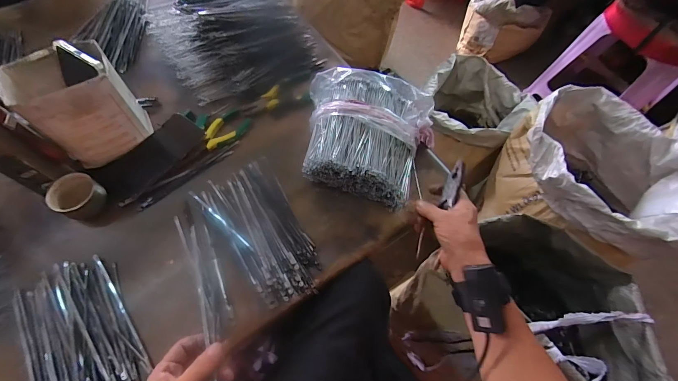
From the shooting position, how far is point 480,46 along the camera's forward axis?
159.3cm

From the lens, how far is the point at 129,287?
46.0 cm

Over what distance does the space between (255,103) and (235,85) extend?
0.048 meters

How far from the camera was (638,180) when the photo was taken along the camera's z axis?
2.631ft

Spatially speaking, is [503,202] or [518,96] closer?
[503,202]

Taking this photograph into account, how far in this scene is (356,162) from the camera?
18.67 inches

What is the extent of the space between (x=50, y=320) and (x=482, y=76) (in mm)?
1147

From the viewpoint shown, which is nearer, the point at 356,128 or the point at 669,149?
the point at 356,128

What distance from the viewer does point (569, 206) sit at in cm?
65.5

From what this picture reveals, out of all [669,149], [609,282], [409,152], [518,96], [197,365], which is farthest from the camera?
[518,96]

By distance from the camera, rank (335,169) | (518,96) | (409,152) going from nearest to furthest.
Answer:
(335,169) → (409,152) → (518,96)

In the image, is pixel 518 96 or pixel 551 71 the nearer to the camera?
pixel 518 96

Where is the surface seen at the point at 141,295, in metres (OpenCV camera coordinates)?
(-0.283, 0.151, 0.459)

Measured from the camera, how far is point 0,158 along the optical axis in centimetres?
41.1

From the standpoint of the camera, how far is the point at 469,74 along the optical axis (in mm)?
1024

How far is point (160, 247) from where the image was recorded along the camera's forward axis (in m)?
0.490

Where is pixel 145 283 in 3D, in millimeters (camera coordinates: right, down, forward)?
(-283, 135, 467)

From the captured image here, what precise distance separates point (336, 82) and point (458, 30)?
5.239 feet

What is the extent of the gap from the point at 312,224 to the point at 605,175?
0.855 metres

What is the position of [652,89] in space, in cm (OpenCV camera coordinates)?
(116.1, -37.3, 120.0)

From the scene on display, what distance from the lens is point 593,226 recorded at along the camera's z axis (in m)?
0.635

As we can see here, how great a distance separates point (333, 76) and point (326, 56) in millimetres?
157

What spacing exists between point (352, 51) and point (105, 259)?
1.006m
